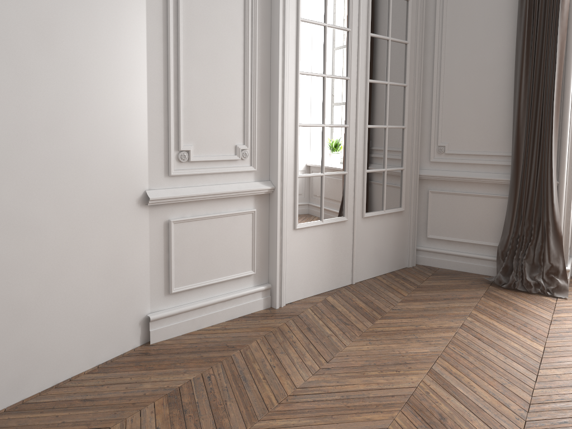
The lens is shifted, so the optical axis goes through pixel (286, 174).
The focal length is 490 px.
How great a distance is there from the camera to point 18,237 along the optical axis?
2010 millimetres

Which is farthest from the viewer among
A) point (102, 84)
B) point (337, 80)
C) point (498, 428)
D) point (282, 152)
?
point (337, 80)

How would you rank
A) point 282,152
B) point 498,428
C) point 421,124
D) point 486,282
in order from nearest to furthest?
point 498,428 → point 282,152 → point 486,282 → point 421,124

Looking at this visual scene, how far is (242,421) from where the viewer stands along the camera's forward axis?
194cm

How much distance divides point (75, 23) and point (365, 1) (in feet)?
6.89

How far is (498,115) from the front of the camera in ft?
12.6

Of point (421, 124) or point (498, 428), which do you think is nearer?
point (498, 428)

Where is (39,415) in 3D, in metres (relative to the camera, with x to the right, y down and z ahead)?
(-0.98, 0.96, 1.96)

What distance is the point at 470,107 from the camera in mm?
3954

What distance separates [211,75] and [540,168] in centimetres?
248

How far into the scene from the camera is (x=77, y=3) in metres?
2.17

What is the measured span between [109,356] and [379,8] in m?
2.90

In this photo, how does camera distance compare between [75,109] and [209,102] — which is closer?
[75,109]

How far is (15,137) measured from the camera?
1.98m

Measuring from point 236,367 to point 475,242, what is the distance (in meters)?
2.43

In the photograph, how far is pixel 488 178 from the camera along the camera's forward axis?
387 centimetres

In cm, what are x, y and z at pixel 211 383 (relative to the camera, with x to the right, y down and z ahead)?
(-34, 94, 222)

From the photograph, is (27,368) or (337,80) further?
(337,80)

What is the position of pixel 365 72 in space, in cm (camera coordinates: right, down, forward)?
(58, -74, 359)

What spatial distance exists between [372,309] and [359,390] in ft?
3.33

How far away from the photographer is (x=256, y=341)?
266cm

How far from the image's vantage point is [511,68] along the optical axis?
3.77m

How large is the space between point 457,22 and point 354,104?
1.21m
